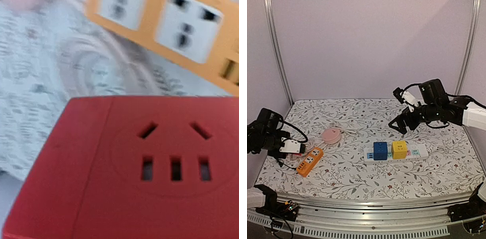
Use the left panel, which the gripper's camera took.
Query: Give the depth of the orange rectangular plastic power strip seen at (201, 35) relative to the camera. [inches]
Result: 5.7in
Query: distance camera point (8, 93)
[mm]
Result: 380mm
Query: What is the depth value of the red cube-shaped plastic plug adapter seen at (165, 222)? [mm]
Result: 47mm
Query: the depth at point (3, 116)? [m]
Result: 0.422m
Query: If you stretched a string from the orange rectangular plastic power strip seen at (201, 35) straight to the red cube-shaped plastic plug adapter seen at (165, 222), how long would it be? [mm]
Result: 125mm
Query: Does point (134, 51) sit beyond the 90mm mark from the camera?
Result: yes
